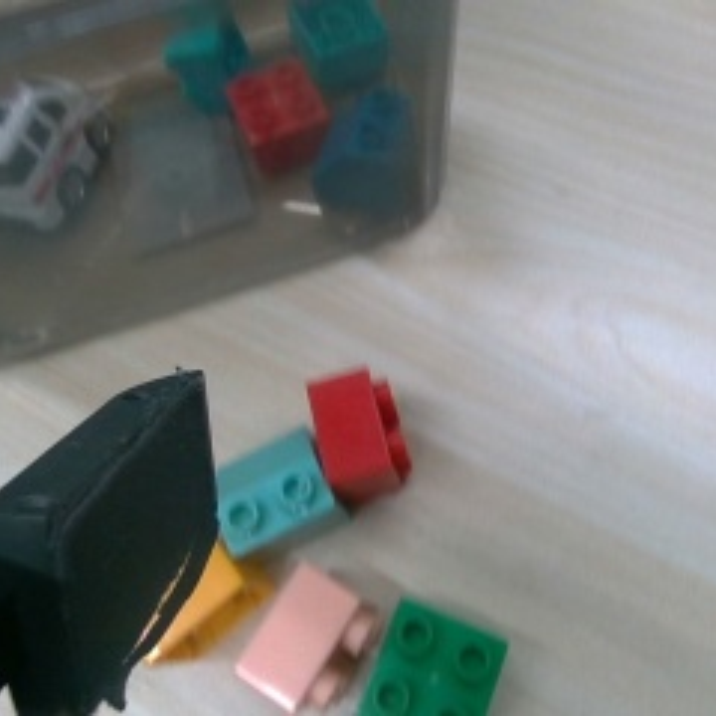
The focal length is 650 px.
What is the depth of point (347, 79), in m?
0.164
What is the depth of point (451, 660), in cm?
16.9
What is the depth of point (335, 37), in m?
0.150
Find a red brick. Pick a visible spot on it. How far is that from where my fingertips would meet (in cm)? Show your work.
Where the fingertips would meet: pixel (479, 395), depth ≈ 11.2 cm
Red brick: pixel (356, 434), depth ≈ 18.5 cm
Ahead = object depth - fingertip depth = 18.5 - 11.2 = 7.3 cm
Right of the fingertips ≈ -2.9 cm
Down from the fingertips ≈ 1.5 cm
Total distance = √(ahead² + right² + down²) = √(7.3² + (-2.9)² + 1.5²) = 8.0 cm
